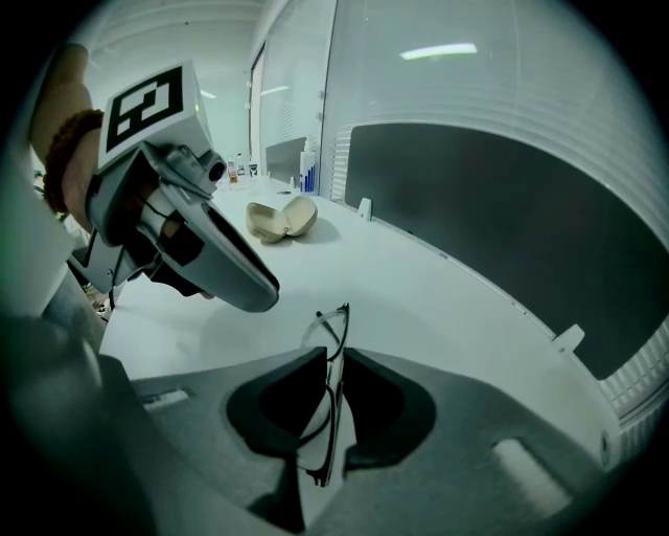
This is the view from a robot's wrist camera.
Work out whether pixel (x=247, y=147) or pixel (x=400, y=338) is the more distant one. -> pixel (x=247, y=147)
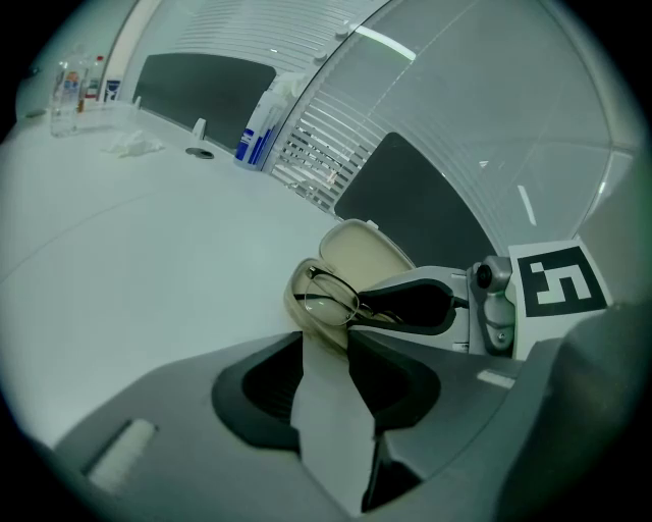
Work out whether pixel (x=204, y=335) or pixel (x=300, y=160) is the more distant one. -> pixel (x=300, y=160)
